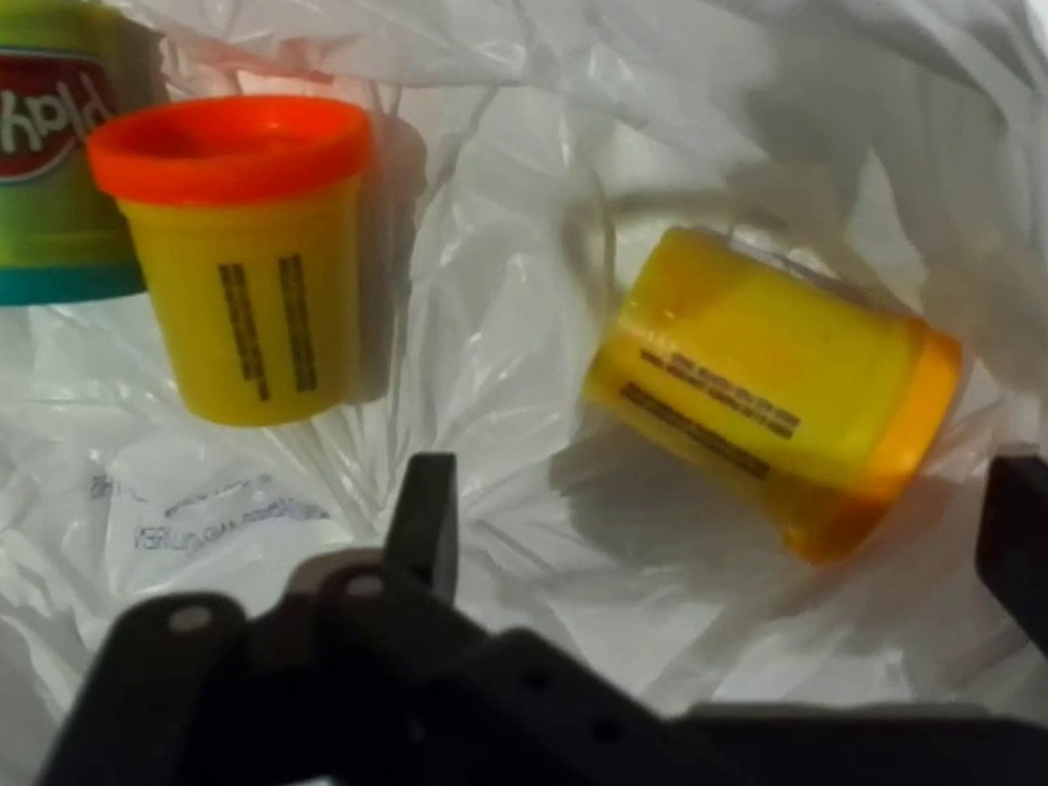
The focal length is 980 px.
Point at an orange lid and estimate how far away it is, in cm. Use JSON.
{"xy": [914, 431], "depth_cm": 16.8}
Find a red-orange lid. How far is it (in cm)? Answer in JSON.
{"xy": [233, 177], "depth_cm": 16.8}
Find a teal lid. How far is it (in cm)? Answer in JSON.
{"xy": [12, 284], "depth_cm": 18.1}
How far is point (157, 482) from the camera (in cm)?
24.0
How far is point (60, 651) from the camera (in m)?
0.255
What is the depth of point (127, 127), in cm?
18.4
